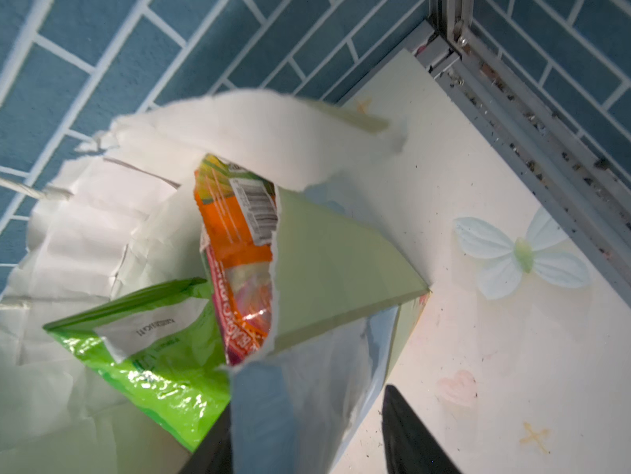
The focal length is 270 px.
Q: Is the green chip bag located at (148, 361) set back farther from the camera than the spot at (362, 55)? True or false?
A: False.
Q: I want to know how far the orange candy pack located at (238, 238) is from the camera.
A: Approx. 4.4 in.
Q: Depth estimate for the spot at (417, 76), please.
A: Approx. 13.0 in.
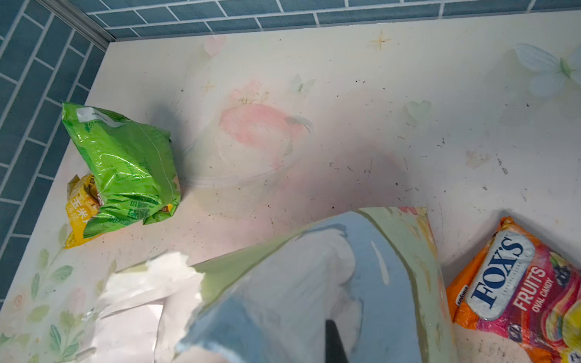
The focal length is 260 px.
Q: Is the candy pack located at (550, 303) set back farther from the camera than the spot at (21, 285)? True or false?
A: False.
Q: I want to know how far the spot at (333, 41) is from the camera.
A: Approx. 18.2 in.
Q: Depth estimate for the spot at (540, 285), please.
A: Approx. 9.2 in.
